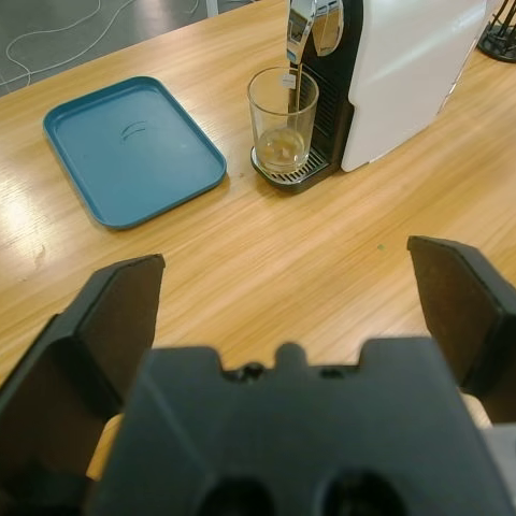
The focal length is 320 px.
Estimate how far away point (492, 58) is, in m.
0.55
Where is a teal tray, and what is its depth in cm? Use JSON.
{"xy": [130, 144], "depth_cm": 42.1}
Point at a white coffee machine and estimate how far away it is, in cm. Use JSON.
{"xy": [409, 63], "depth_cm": 31.5}
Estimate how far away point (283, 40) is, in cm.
54.2
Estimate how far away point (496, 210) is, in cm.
40.1
